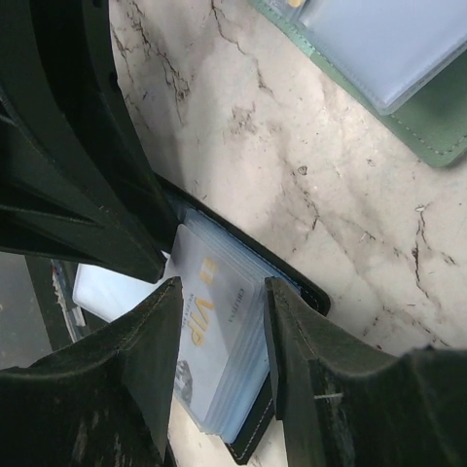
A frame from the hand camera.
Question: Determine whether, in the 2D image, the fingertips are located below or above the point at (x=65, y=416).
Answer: above

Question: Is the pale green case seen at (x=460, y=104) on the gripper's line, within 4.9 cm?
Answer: no

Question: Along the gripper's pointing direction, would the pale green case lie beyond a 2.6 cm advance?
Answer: no

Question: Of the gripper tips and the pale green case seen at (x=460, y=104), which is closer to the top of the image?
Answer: the pale green case seen at (x=460, y=104)

